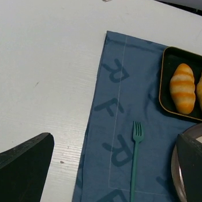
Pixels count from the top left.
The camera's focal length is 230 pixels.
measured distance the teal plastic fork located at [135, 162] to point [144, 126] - 0.082 metres
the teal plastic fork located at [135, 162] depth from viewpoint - 0.435 metres
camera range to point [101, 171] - 0.421 metres
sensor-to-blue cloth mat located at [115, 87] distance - 0.499 metres
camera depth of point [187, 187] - 0.120 metres
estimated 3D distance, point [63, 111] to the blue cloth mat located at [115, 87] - 0.122 metres
